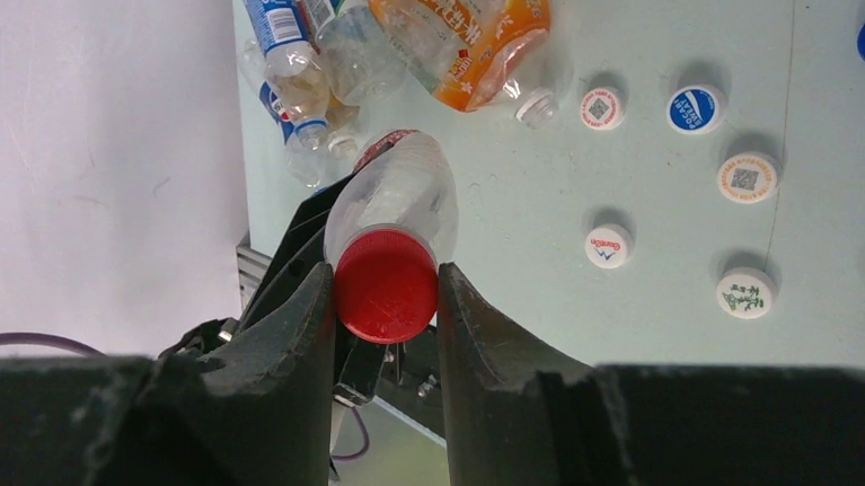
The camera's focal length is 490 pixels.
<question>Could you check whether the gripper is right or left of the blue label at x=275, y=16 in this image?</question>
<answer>right</answer>
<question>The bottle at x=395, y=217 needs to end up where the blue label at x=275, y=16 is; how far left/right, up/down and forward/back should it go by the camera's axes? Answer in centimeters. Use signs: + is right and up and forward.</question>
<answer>-10.8, 18.6, 29.4</answer>
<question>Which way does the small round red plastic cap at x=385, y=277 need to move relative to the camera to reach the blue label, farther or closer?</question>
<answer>farther</answer>
